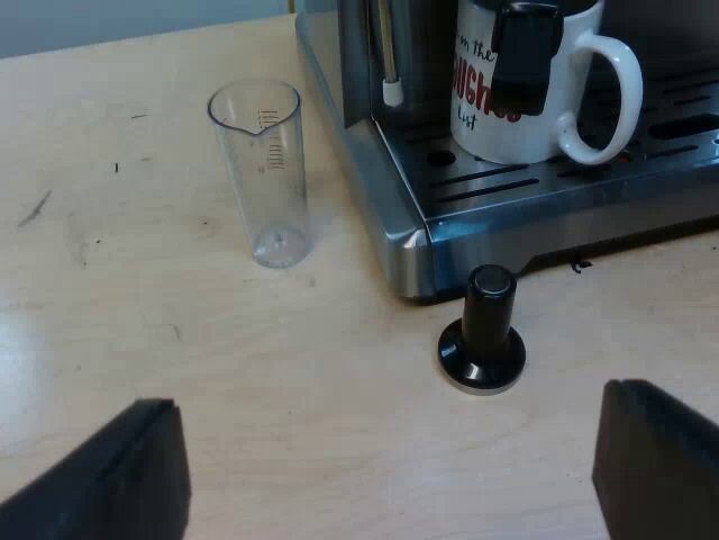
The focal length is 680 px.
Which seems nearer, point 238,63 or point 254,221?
point 254,221

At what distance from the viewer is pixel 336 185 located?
51.0cm

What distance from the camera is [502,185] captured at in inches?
16.41

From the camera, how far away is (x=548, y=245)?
1.371 feet

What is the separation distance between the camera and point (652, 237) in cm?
46.3

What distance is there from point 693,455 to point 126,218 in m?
0.463

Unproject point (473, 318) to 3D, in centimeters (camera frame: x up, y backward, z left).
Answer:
(-1.7, -35.8, -5.5)

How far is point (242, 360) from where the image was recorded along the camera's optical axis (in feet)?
1.325

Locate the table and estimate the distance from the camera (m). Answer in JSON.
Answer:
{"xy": [281, 393], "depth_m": 0.388}

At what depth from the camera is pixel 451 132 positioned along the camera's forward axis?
0.453 m

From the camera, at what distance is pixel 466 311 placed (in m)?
0.362

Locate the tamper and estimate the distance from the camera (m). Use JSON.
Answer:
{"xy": [483, 332], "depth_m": 0.361}

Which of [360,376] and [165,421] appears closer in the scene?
[165,421]

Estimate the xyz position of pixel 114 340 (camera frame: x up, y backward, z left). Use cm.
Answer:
(-3.2, -41.7, 15.5)

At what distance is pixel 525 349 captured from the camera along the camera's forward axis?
1.306 feet

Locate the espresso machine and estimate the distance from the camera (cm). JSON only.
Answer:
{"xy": [410, 242], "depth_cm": 39.3}

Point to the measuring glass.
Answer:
[264,169]

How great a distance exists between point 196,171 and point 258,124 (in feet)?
0.432

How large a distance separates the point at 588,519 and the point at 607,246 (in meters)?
0.194

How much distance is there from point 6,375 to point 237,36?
15.81 inches

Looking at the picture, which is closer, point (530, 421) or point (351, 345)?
point (530, 421)
